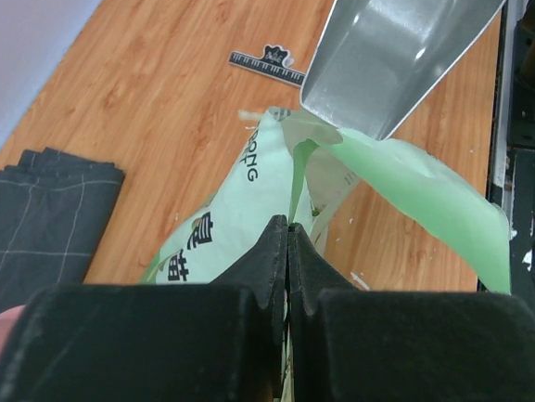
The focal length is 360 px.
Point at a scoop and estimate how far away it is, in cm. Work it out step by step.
Location: (408, 14)
Edge pixels: (332, 5), (461, 54)
Apparent size = √((461 − 332)² + (54 − 5)²) = 138 px
Actual size ≈ 7.5 cm
Distance from the camera = focal length × actual size / apparent size = 360 × 7.5 / 138 = 19.6 cm
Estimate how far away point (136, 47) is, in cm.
61.9
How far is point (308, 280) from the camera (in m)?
0.084
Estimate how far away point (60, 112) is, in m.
0.585
